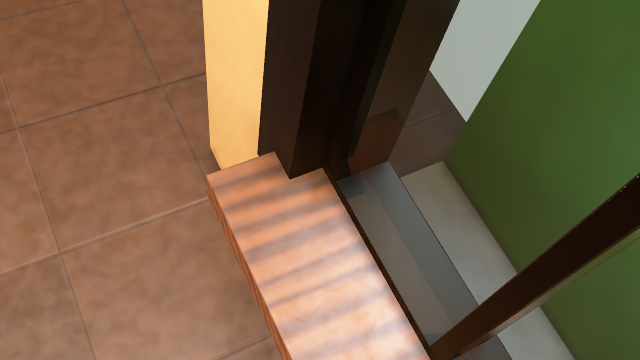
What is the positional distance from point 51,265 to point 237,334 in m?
0.483

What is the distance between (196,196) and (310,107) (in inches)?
33.91

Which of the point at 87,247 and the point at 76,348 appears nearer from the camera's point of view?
the point at 76,348

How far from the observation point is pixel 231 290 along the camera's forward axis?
1.476m

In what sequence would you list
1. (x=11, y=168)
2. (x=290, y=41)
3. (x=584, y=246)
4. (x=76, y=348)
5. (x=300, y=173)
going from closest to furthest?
(x=584, y=246) → (x=290, y=41) → (x=300, y=173) → (x=76, y=348) → (x=11, y=168)

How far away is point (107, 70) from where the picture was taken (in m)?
1.747

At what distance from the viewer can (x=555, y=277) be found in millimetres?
529

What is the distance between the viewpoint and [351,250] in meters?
0.916

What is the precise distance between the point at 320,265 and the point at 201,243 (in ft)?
2.292

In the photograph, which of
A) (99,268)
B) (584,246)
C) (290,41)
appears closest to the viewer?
(584,246)

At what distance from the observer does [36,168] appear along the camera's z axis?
1566 millimetres

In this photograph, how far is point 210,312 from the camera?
56.79 inches

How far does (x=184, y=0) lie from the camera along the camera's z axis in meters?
1.918

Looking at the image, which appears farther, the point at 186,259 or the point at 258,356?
the point at 186,259

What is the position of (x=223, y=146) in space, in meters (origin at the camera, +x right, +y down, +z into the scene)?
(-0.243, -0.084, 1.497)

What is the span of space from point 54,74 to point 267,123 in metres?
1.035

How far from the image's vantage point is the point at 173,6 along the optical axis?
1.900 meters

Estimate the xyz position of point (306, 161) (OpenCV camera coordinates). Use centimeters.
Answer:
(-2.1, -2.9, 93.3)

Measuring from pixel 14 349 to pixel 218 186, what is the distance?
0.764m

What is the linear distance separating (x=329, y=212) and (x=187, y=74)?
3.281 ft

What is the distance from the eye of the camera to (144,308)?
1.426 meters

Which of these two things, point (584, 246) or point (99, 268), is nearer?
point (584, 246)

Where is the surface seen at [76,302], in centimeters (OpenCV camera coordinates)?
(-57.7, 29.1, 141.2)
